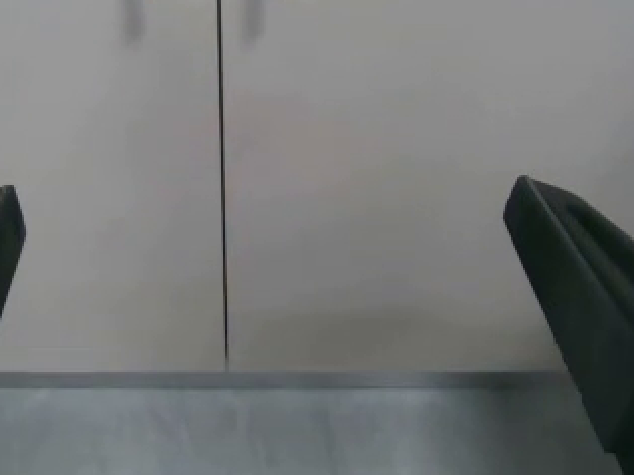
[request] Say the depth of the cabinet doors at [383, 125].
[reply] about 19.0 inches
[request] Work out how far the spot at [266, 117] is from the camera's viewpoint.
[reply] about 18.3 inches
[request] Estimate how far the cabinet doors at [383, 125] lies from the spot at [254, 178] in the physical scene.
[reply] about 4.1 inches
[request] Of the spot at [530, 77] and the spot at [155, 455], which is a longer way from the camera?
[reply] the spot at [155, 455]
[request] How far away from the viewer does the spot at [222, 457] sit?
[reply] about 28.6 inches
[request] Which of the spot at [254, 178] or the spot at [504, 321] is the shorter distance from the camera?
[reply] the spot at [254, 178]
[request] Distance between the spot at [530, 77] and the spot at [155, 455] please
[reply] about 21.3 inches
[request] What's the distance from my viewpoint to the spot at [160, 405]?
[reply] about 30.0 inches
